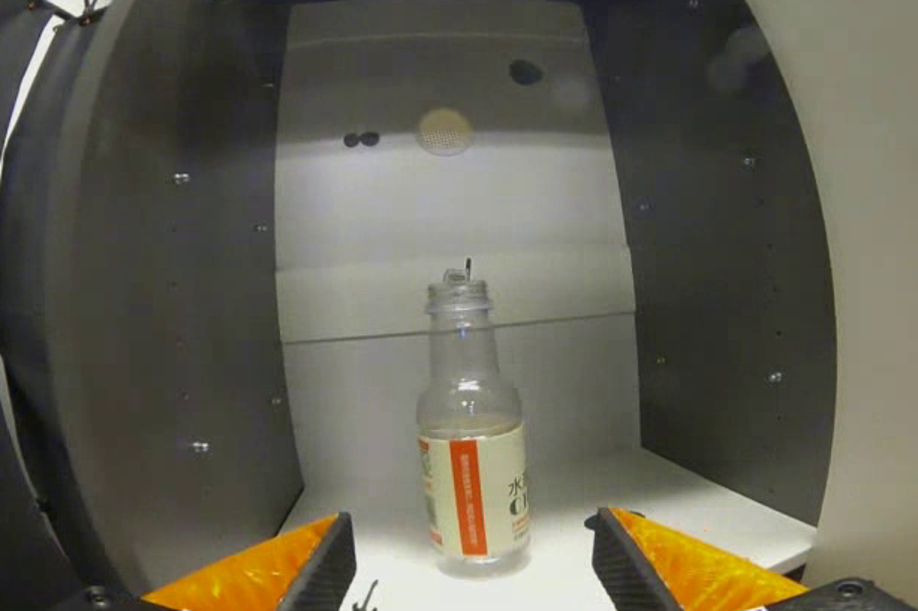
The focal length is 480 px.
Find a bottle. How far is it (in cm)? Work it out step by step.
Pixel: (470, 436)
Opposite edges: (418, 423), (522, 413)
Size in pixels = √((522 - 418)² + (423 - 413)²) = 104 px
Physical size ≈ 5.9 cm
Depth = focal length × physical size / size in pixels = 480 × 5.9 / 104 = 27.2 cm
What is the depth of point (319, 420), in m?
0.424
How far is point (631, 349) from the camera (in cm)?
46.0
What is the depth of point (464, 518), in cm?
24.7
